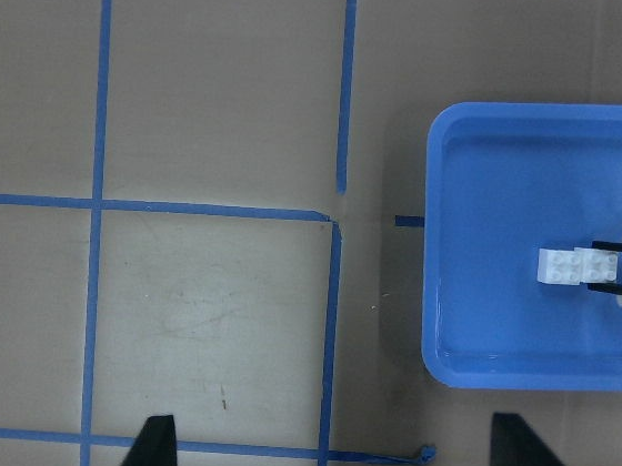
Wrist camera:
Let me know the depth of the point at (437, 291).
a: 48.5 cm
b: 96.5 cm
c: 191.9 cm
=> a
Estimate the camera's range to the point at (141, 82).
a: 50.9 cm
b: 24.4 cm
=> a
Please tell me the depth of the point at (269, 372) as seen from the camera.
a: 51.8 cm
b: 326.4 cm
c: 176.7 cm
d: 95.7 cm
=> a
How much distance separates the camera from the point at (292, 413)?
a: 27.5 cm
b: 51.9 cm
=> b
What's the depth to the point at (42, 272)?
a: 11.4 cm
b: 51.4 cm
c: 24.2 cm
d: 109.1 cm
=> b
Find the distance between the point at (54, 381) and the camera.
a: 25.8 cm
b: 51.8 cm
c: 36.5 cm
d: 73.3 cm
=> b
Depth estimate for the point at (363, 91), please.
a: 29.3 cm
b: 51.0 cm
c: 9.6 cm
d: 16.8 cm
=> b
